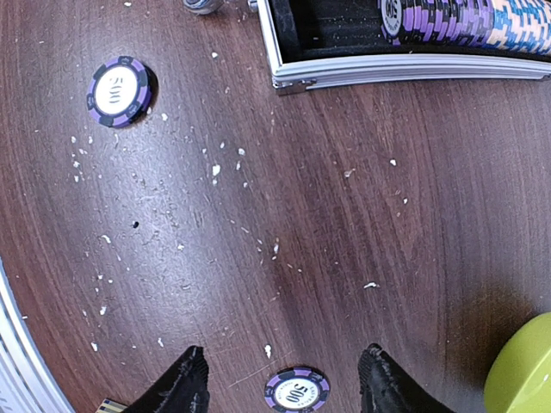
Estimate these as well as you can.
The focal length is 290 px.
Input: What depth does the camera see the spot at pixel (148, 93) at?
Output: 13.5 centimetres
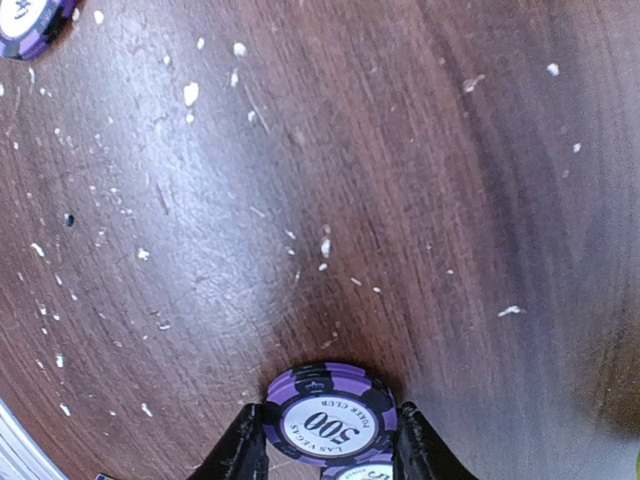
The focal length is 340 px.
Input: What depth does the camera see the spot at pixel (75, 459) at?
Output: 12.1 centimetres
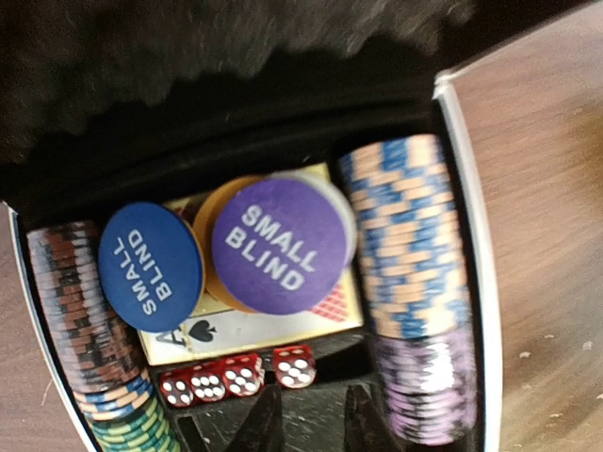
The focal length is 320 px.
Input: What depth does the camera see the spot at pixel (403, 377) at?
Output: 10.9 centimetres
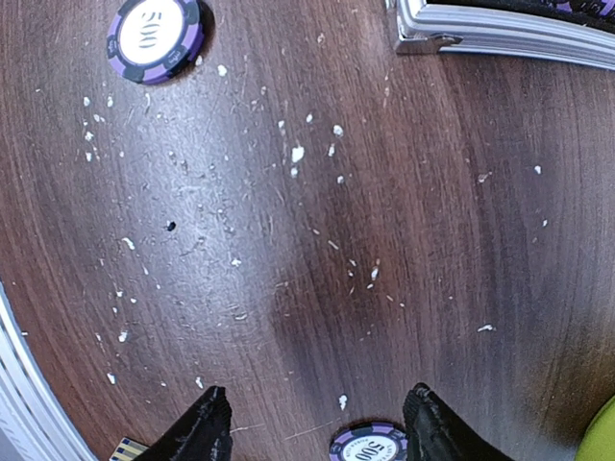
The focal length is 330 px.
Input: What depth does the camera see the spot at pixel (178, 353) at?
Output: 12.7 centimetres
